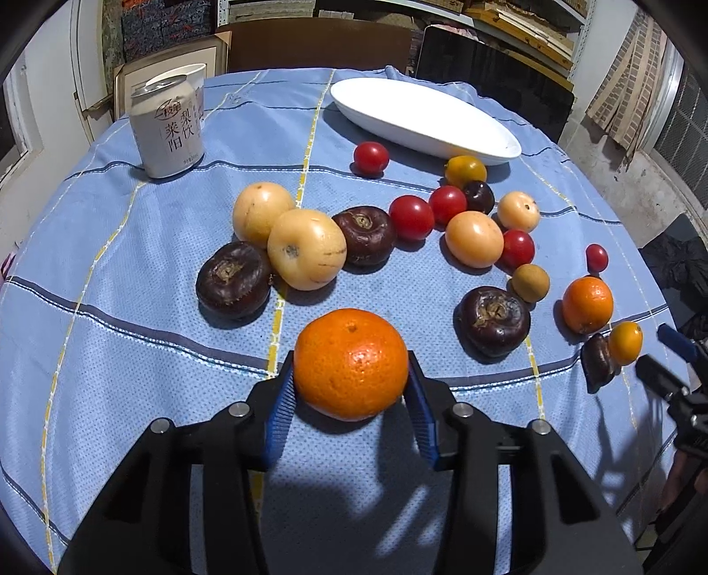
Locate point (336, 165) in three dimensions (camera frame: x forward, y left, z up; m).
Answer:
(0.221, 0.011, 0.111)

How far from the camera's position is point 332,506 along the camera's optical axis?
9.1 centimetres

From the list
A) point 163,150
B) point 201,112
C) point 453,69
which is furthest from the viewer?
point 453,69

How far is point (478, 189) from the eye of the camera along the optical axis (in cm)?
18.8

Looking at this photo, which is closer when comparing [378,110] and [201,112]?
[201,112]

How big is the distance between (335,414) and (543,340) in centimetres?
15.2

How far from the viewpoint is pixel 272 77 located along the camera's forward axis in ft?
1.303

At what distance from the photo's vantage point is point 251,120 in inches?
10.39

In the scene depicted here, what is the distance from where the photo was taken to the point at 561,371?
0.140 metres

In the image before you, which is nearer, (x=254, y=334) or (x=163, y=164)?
(x=254, y=334)

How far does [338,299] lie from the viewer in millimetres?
151

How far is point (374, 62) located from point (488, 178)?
1137 millimetres

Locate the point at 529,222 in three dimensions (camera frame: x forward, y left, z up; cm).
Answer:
(18.6, -15.0, 5.8)

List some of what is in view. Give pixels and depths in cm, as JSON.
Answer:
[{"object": "drink can", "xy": [171, 128], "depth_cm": 15.8}, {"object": "large orange mandarin", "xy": [351, 354], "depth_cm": 9.2}, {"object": "white oval plate", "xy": [425, 115], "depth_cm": 32.9}]

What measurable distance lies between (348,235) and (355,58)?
1.265m

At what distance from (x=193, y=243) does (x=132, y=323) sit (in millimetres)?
67

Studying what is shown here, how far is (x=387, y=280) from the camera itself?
162 mm

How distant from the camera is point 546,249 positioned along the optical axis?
0.679 feet
